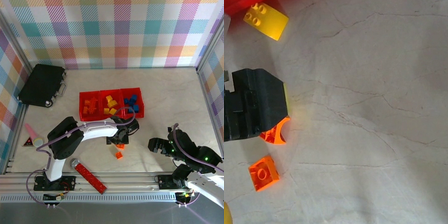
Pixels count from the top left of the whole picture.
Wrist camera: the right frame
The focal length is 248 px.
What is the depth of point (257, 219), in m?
0.305
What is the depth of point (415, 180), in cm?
22.3
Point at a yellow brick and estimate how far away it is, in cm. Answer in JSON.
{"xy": [265, 20], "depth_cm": 29.7}
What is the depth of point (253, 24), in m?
0.304
